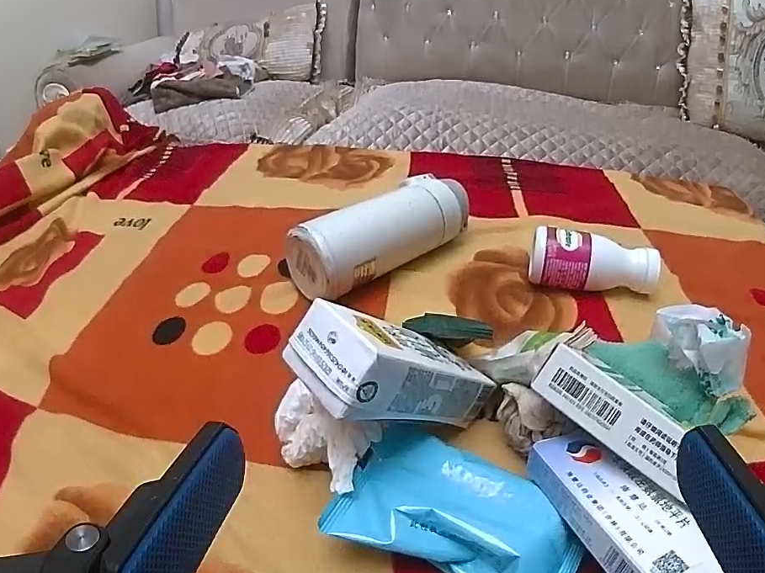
The estimated width of the white flask @ (334, 253) is 5.9 centimetres.
